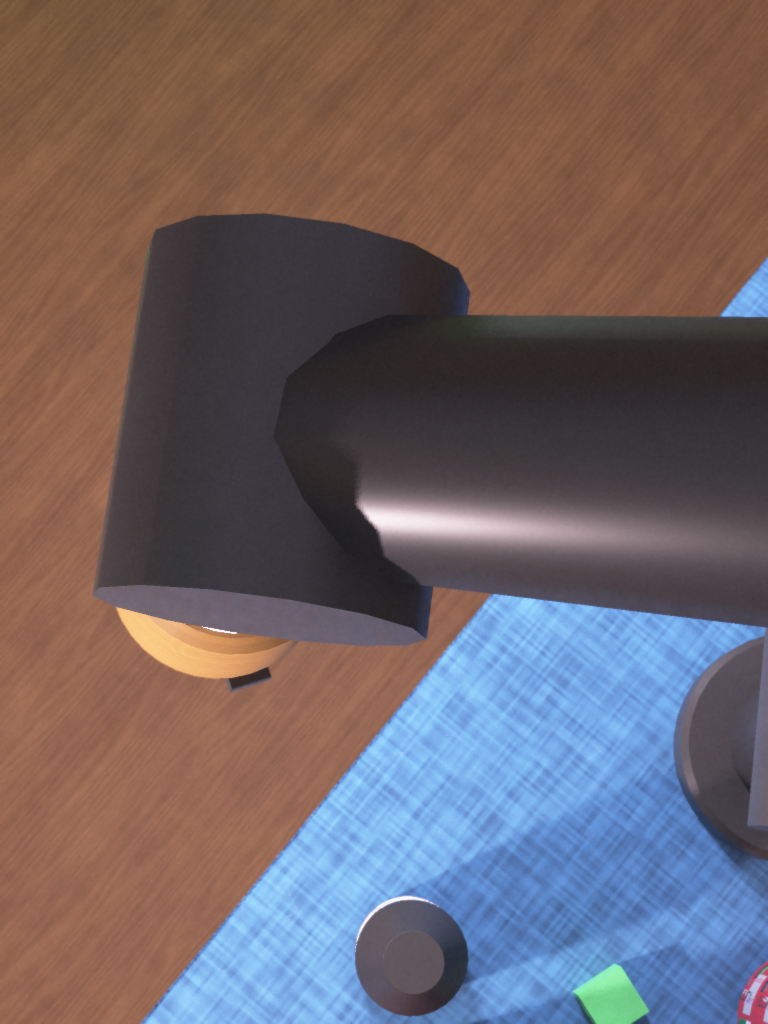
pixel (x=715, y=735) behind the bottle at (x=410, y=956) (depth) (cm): 14.7
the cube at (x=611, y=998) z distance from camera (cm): 105.9
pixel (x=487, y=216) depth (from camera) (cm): 216.2
